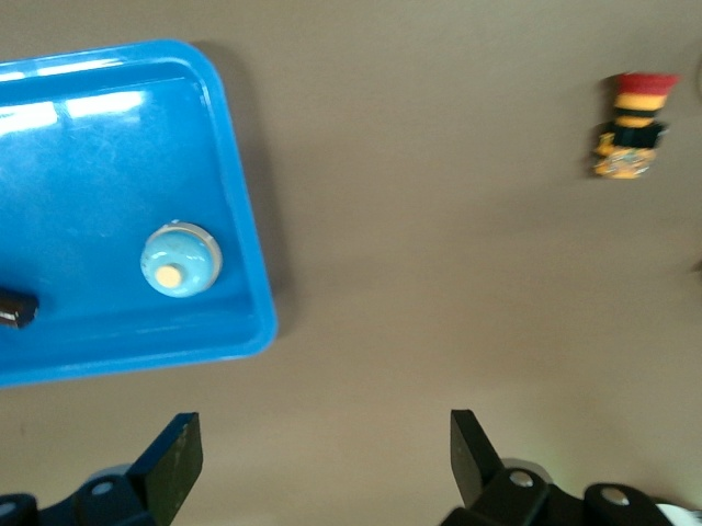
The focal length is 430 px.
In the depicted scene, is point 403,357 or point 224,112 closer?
point 224,112

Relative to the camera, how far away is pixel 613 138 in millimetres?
331

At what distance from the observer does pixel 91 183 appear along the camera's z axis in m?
0.354

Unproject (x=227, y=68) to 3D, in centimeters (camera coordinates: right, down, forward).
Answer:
(-9.7, -15.1, 32.4)

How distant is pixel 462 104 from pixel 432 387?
28.0 centimetres

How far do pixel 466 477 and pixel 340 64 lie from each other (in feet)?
0.977

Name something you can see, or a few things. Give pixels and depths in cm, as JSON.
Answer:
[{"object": "bell", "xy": [180, 260], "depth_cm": 34.3}, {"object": "tray", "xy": [111, 143], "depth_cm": 34.1}]

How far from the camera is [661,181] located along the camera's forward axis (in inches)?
14.41

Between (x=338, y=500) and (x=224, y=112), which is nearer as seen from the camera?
(x=224, y=112)

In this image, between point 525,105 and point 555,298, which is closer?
point 525,105

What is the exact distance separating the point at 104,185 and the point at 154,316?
128mm

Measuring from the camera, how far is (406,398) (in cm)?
45.3

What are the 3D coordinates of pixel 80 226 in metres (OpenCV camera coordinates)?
(-0.239, -0.034, 0.369)

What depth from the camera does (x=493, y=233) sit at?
1.252 feet

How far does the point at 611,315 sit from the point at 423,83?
291mm

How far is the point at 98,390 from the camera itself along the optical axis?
0.442m

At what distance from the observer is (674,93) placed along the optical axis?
1.109 feet

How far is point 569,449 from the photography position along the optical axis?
0.488 m
